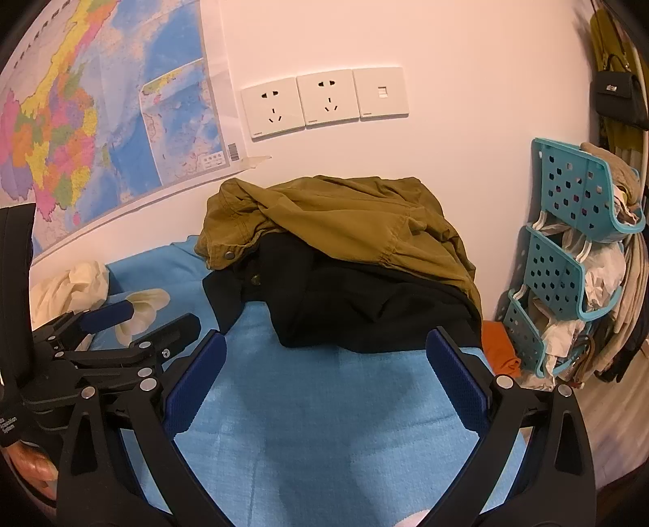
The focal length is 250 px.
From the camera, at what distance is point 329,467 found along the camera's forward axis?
13.0 centimetres

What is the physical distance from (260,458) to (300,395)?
0.07m

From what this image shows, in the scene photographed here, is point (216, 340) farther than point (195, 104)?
No

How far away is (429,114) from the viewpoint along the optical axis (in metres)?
0.35

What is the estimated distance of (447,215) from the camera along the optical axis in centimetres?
43.4

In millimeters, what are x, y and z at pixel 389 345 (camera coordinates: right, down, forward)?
(60, 73, 213)

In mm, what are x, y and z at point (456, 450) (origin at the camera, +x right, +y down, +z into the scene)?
(91, 128, 117)

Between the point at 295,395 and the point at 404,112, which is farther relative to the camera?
the point at 404,112

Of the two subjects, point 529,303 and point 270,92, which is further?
point 529,303

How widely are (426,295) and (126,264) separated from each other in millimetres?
521

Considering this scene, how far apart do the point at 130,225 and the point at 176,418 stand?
1.485ft

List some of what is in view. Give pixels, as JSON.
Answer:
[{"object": "teal rack", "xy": [568, 259]}]

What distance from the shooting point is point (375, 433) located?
0.483 ft

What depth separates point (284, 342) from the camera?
0.24 meters

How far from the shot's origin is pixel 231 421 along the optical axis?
17.4 centimetres

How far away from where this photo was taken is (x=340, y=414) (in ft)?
0.55

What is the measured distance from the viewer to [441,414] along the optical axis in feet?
0.48

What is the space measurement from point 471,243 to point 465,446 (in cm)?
44.1
